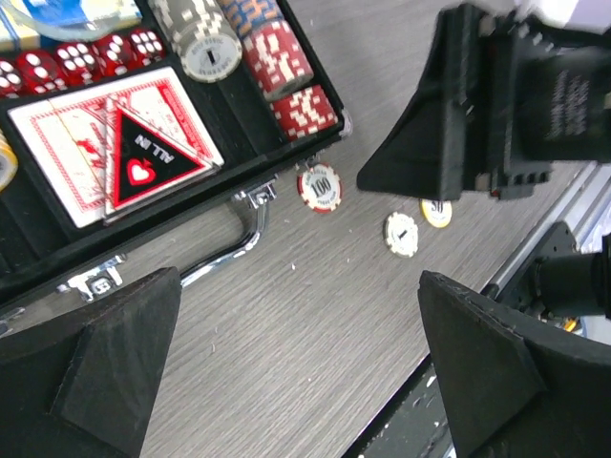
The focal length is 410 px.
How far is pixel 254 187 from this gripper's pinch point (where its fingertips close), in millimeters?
115

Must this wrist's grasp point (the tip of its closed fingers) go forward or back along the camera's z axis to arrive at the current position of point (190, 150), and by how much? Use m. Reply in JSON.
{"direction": "forward", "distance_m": 0.087}

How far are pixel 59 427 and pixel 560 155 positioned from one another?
23.5cm

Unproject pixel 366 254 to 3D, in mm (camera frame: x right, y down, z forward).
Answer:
(49, 20, 332)

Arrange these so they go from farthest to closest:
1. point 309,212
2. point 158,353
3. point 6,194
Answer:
point 309,212
point 6,194
point 158,353

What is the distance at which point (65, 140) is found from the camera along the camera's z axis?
8.19 inches

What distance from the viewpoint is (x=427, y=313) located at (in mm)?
140

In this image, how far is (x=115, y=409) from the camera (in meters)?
0.101

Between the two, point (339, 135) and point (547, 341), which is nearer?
point (547, 341)

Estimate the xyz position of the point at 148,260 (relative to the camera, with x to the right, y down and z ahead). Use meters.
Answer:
(-0.092, 0.019, 0.242)

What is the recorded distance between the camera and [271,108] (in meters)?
0.279

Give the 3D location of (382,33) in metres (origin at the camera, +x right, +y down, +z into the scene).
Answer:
(0.075, -0.189, 0.399)

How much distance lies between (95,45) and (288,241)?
16.7cm

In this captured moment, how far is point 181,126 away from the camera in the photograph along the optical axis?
242 mm

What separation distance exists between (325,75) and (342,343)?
0.196m

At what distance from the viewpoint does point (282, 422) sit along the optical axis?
0.266 metres

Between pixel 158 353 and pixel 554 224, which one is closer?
pixel 158 353

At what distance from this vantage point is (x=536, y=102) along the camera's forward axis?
20.6 cm

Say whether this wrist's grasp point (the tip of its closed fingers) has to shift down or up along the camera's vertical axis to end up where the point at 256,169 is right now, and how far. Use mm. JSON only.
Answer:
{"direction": "up", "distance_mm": 54}

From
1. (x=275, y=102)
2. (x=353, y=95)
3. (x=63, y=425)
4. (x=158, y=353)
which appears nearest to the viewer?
(x=63, y=425)

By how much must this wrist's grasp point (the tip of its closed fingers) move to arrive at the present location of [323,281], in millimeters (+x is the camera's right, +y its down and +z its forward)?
(16, 20, 156)

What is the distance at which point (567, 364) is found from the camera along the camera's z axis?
66mm

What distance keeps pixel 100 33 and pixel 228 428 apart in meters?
0.238

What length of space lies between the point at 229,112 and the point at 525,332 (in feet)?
0.790

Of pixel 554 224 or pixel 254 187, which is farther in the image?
pixel 554 224

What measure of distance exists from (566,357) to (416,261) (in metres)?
0.297

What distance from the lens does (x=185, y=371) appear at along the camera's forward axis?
241mm
